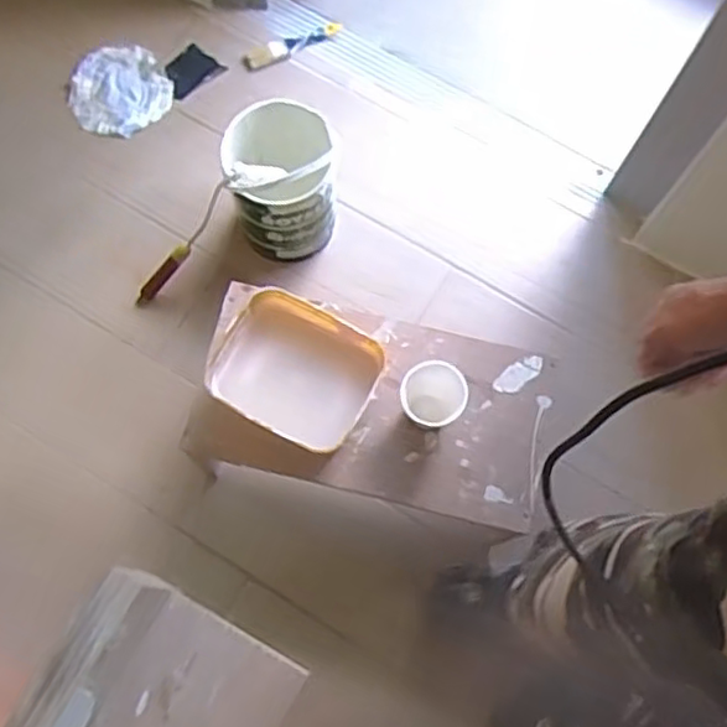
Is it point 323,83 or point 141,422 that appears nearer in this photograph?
point 141,422

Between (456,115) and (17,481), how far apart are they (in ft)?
3.13

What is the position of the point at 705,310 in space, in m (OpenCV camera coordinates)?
(0.236, -0.037, 0.547)

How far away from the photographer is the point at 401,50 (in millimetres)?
1542

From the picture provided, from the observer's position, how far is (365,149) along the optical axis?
137.9 cm

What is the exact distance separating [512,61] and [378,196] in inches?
17.55

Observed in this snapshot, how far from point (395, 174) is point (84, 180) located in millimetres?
532

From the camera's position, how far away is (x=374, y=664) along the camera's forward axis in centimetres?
115.1

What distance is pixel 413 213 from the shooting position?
1348 mm

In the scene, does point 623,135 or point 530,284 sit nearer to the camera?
point 530,284

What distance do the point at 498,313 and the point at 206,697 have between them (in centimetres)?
98.5

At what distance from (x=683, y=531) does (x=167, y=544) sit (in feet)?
2.75

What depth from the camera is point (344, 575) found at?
1186 millimetres

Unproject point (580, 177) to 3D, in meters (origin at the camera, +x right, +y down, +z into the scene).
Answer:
(0.379, -0.325, 1.385)

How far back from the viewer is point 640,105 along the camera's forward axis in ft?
4.81

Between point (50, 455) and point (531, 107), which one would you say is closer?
point (50, 455)

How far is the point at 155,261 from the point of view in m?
1.30

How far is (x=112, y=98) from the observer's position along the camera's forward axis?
1386mm

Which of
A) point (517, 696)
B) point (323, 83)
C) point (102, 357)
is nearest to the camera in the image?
point (517, 696)

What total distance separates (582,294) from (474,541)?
45.0cm

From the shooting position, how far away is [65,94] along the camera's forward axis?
4.586ft

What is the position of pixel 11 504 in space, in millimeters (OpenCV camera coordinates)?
(-537, 216, 1205)

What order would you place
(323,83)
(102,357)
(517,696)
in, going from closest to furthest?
(517,696) → (102,357) → (323,83)
